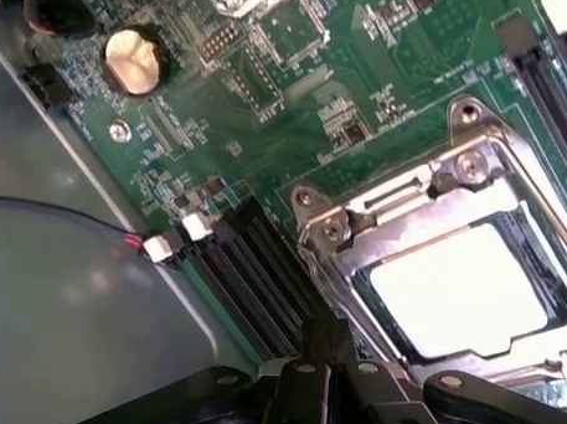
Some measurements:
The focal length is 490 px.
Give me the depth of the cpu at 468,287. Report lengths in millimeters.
Estimated at 147 millimeters.

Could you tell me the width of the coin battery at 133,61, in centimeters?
I'd estimate 2.2 centimeters.

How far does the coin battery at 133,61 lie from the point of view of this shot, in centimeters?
It's about 15.5 centimeters away.

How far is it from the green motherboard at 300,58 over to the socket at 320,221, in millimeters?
It comes to 51 millimeters.

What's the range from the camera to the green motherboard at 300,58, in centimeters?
The camera is 14.2 centimeters from the green motherboard at 300,58.

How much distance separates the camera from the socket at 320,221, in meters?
Somewhere near 0.157 meters.

